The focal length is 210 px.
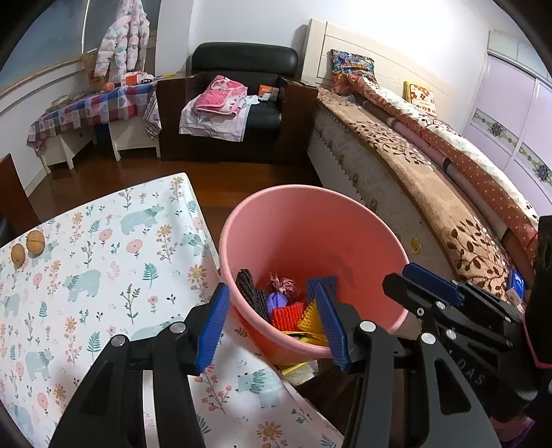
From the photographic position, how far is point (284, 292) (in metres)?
0.351

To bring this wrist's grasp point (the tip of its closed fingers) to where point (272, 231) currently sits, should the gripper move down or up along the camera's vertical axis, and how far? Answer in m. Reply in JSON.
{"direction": "up", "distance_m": 0.038}

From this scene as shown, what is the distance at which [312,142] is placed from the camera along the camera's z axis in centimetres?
117.6

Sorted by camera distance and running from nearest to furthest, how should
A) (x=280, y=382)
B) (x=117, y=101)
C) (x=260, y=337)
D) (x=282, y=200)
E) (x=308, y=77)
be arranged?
(x=280, y=382)
(x=260, y=337)
(x=282, y=200)
(x=117, y=101)
(x=308, y=77)

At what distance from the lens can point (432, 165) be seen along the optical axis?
0.563 meters

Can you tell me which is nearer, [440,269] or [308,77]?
[440,269]

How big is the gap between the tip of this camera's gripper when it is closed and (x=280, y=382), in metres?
0.095

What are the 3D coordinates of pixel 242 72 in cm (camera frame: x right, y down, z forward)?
(-22.8, -115.7, 119.2)

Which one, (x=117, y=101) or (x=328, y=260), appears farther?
(x=117, y=101)

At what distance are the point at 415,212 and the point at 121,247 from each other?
1.980 ft

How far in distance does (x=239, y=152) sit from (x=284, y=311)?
3.611 feet

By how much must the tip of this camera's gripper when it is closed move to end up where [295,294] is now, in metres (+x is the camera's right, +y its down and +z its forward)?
(0.037, 0.070, 0.230)

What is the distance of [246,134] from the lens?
111.4 cm

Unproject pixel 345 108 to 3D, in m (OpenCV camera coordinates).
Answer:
(0.364, -0.643, 0.906)

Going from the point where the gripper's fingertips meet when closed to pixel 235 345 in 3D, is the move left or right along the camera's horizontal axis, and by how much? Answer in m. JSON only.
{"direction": "left", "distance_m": 0.033}

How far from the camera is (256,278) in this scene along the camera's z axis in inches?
14.23

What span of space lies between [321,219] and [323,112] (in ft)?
3.108

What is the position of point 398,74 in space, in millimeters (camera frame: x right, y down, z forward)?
(1108, -1420, 1245)

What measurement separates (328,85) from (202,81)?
974 mm

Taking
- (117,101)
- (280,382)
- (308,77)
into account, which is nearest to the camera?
(280,382)

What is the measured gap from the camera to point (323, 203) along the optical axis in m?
0.303

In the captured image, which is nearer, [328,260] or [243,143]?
[328,260]

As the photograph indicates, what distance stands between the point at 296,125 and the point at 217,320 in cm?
121.8

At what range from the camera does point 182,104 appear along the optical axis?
935mm

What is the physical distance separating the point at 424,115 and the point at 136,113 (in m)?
1.539

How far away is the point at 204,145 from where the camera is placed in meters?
1.142

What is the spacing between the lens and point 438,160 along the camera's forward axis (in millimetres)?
573
